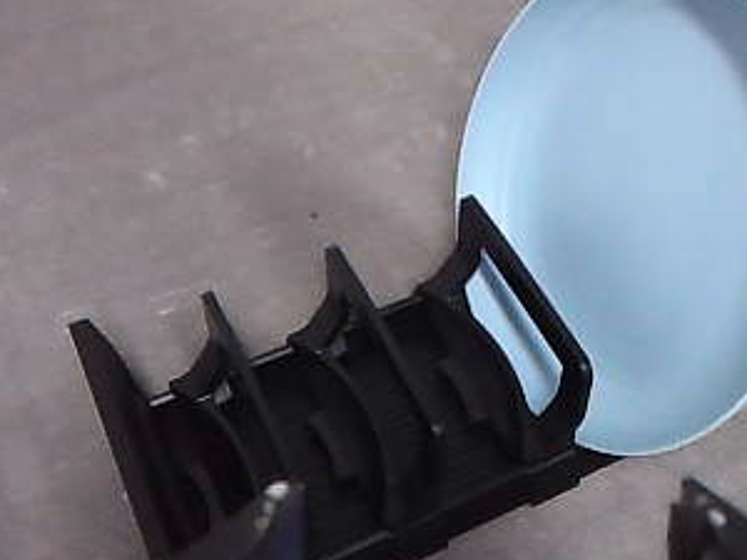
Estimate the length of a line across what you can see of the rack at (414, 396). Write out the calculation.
Actual size ≈ 17.5 cm
Edges: (124, 488), (572, 334)
Size in pixels = sqrt((572 - 124)^2 + (488 - 334)^2) = 474 px
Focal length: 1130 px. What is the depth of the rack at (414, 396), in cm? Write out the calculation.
Distance from the camera = focal length * actual size / size in pixels = 1130 * 17.5 / 474 = 41.7 cm
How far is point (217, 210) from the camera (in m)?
0.591
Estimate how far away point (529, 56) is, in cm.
50.1
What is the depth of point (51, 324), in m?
0.543
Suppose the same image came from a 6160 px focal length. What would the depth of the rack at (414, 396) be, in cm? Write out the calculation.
Distance from the camera = focal length * actual size / size in pixels = 6160 * 17.5 / 474 = 227.4 cm
